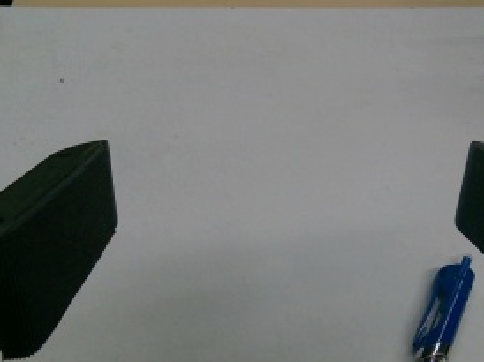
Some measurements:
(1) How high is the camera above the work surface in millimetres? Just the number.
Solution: 172
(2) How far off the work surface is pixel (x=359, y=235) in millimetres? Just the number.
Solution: 0
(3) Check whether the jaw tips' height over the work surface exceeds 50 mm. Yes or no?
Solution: yes
